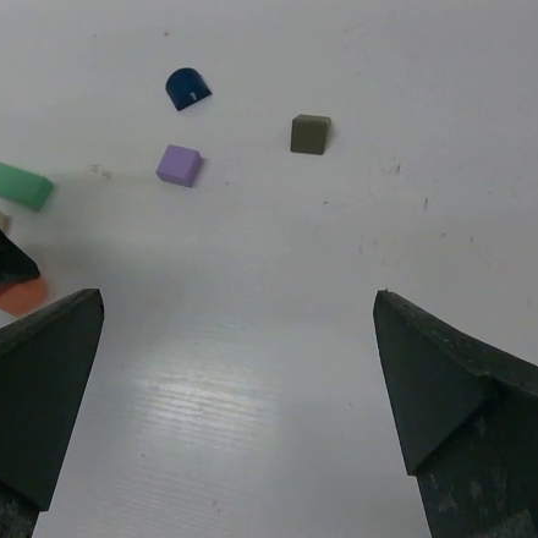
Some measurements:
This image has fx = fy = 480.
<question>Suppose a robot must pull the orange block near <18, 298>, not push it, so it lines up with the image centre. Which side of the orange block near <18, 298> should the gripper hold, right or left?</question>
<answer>right</answer>
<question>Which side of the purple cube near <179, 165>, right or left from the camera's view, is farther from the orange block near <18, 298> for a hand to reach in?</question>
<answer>right</answer>
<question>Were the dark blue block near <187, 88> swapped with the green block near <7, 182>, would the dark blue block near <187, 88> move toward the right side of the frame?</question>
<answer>no</answer>
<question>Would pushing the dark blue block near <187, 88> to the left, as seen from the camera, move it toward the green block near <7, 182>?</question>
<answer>yes</answer>
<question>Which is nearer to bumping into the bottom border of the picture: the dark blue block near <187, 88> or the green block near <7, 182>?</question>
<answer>the green block</answer>
